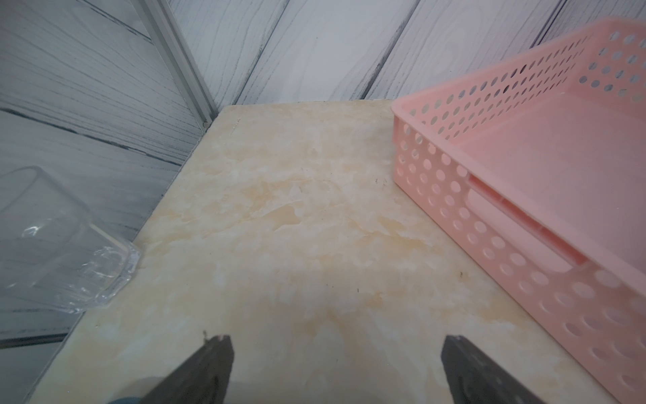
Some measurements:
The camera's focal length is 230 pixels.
Q1. Distance, please: fingertips to the basket @ [454, 195]. [millimetres] Tell me briefly.
A1. Around 137 mm to the basket @ [454, 195].

Q2. Tell me the sideways offset of the cup @ [63, 241] relative to the end effector. [millimetres] Tell me briefly.
A2. About 201 mm to the left, I think.

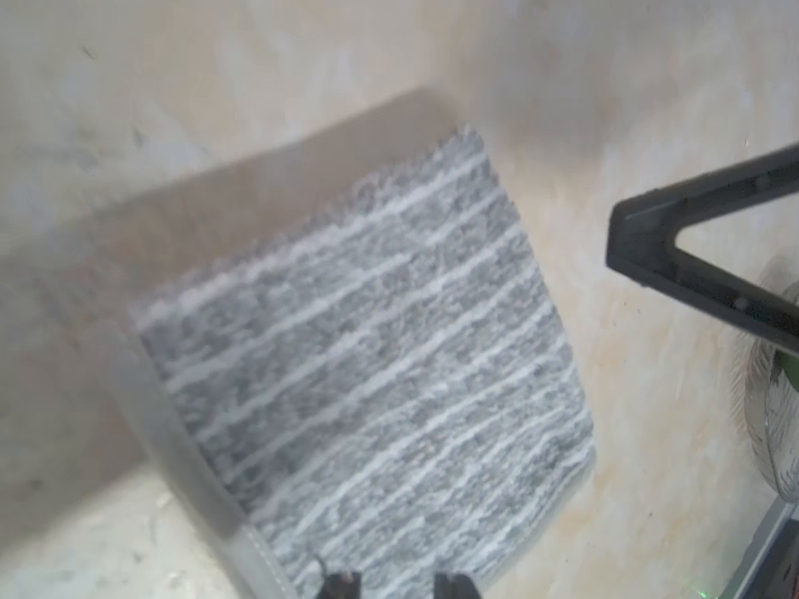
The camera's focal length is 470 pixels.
Q3. Distance, please: fingertips to the square dishcloth @ [366, 376]. [millimetres] Tell me briefly.
A3. Around 44 mm to the square dishcloth @ [366, 376].

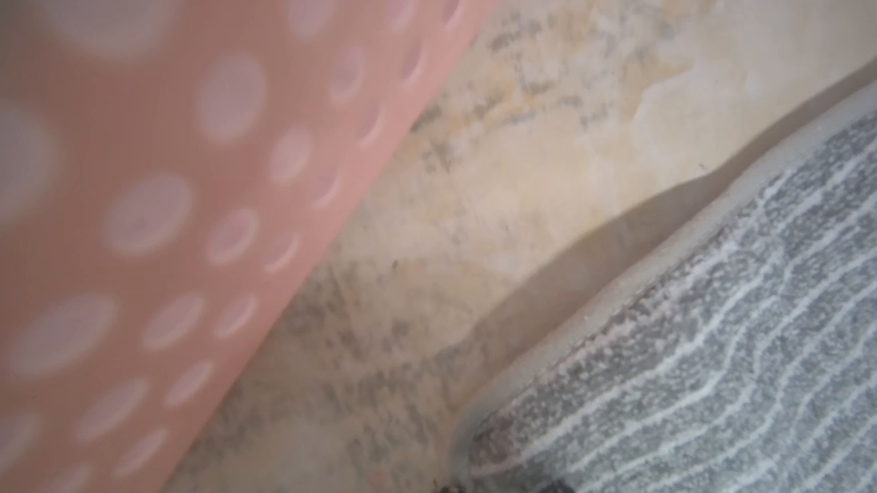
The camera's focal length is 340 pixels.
Q4. Distance, please: fingertips to the cloth @ [788, 376]. [millimetres] Tell me briefly.
A4. Around 91 mm to the cloth @ [788, 376].

